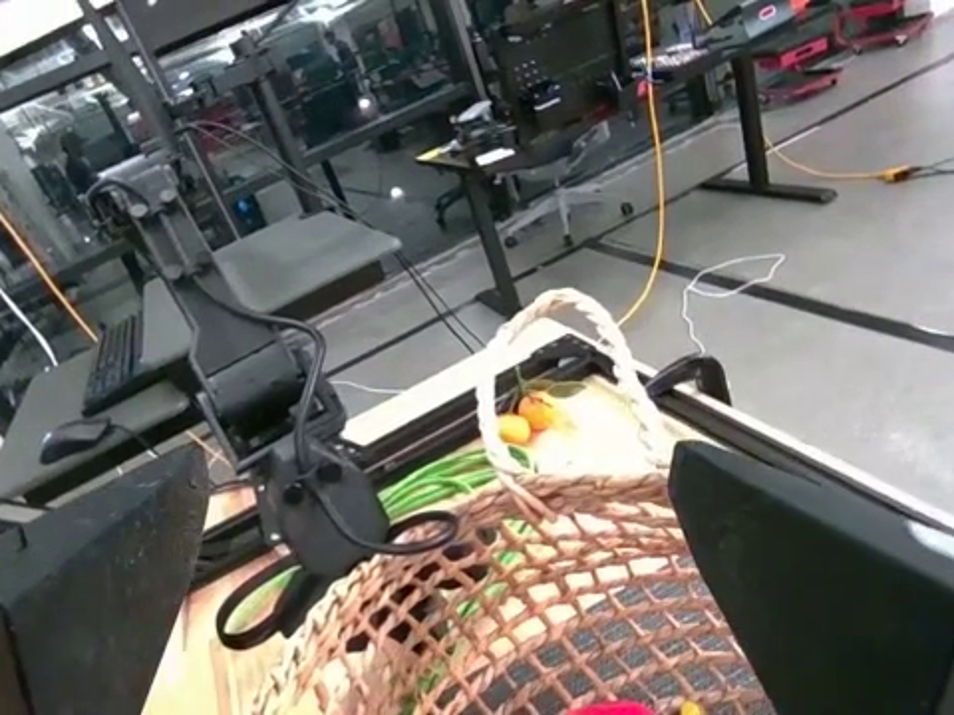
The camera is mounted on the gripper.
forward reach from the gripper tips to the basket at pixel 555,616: 9.2 inches
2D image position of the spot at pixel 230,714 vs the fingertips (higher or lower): Lower
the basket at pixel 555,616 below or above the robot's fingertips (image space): Below
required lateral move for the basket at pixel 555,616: Right
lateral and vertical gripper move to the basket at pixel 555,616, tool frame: Right: 3.8 inches; down: 9.8 inches
